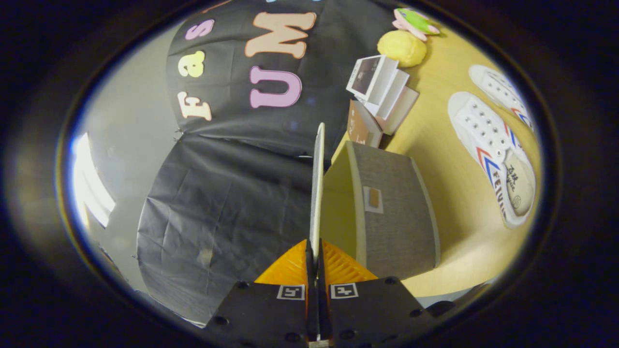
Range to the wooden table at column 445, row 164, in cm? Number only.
21.7
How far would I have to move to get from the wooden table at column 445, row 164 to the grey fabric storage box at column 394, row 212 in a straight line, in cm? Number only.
15.5
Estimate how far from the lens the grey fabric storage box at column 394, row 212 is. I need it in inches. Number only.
7.9
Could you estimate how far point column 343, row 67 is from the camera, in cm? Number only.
59.5
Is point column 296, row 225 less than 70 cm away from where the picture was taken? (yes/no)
No.
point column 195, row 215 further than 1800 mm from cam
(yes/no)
No.
